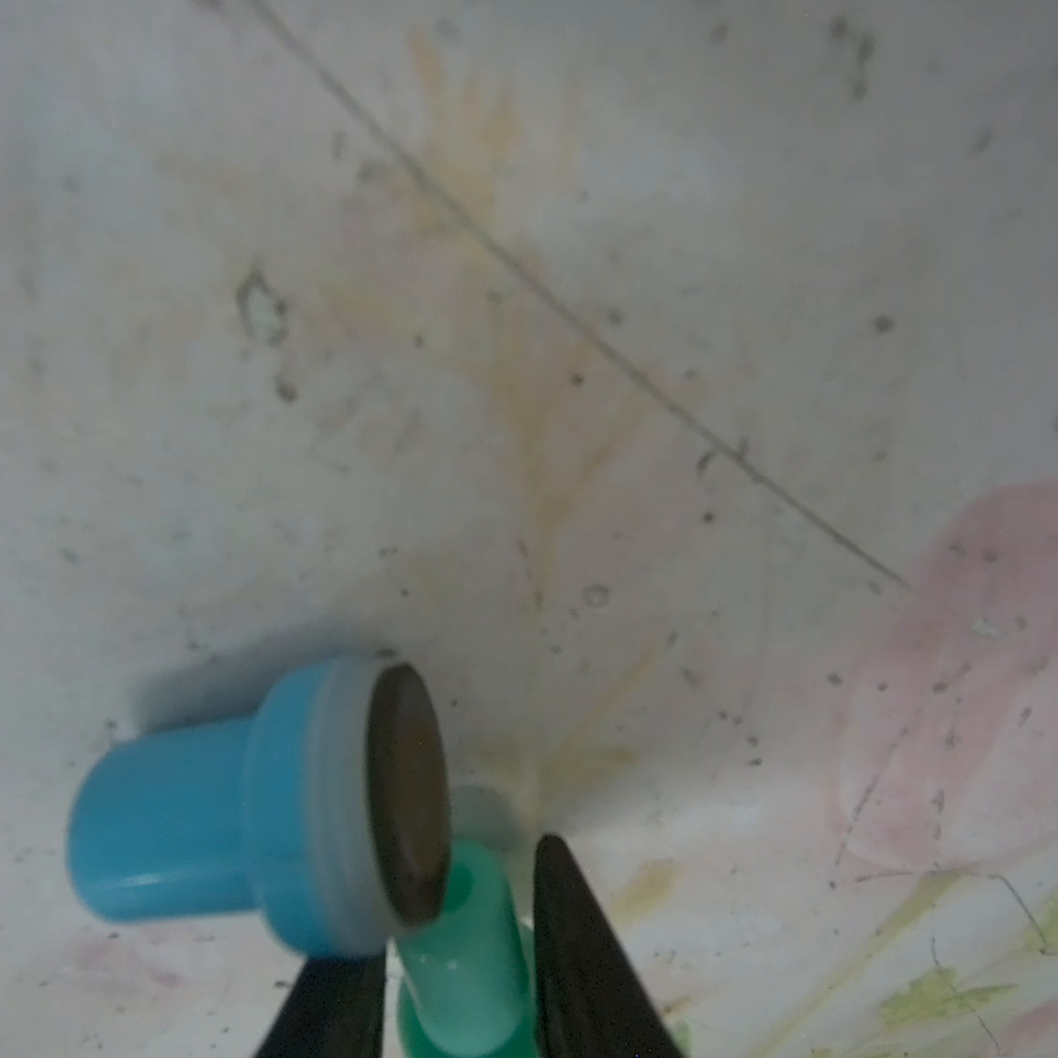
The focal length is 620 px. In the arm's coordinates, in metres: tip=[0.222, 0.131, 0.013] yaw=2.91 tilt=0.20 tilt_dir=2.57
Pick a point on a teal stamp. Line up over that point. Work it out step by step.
Teal stamp: at (465, 967)
Spot straight below the gripper: (458, 876)
Error right in the image ≈ -0.002 m
Error up in the image ≈ 0.005 m (measured in the arm's xy plane; from this camera angle, the point appears below the landing spot)
Image right, in the arm's axes = (cos(yaw), sin(yaw)) = (cos(2.91), sin(2.91)) = (-0.973, 0.230)
Image up, in the arm's axes = (-sin(yaw), cos(yaw)) = (-0.230, -0.973)
Move = error right × image right + error up × image up = -0.002 × (-0.973, 0.230) + 0.005 × (-0.230, -0.973) = (0.001, -0.005) m
Target = tip + move = (0.222, 0.131) + (0.001, -0.005) = (0.223, 0.126) m
Length of the move = √(0.001² + (-0.005)²) = 0.005 m
Lined up to begin with (within 0.02 m)? 0.005 < 0.02, so yes
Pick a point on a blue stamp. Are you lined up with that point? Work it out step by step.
Blue stamp: at (250, 824)
Spot straight below the gripper: (458, 876)
Error right in the image ≈ -0.022 m
Error up in the image ≈ 0.043 m
Image right, in the arm's axes = (cos(yaw), sin(yaw)) = (cos(2.91), sin(2.91)) = (-0.973, 0.230)
Image up, in the arm's axes = (-sin(yaw), cos(yaw)) = (-0.230, -0.973)
Move = error right × image right + error up × image up = -0.022 × (-0.973, 0.230) + 0.043 × (-0.230, -0.973) = (0.012, -0.047) m
Target = tip + move = (0.222, 0.131) + (0.012, -0.047) = (0.234, 0.084) m
Length of the move = √(0.012² + (-0.047)²) = 0.049 m
Lined up (within 0.02 m)? 0.049 ≥ 0.02, so no
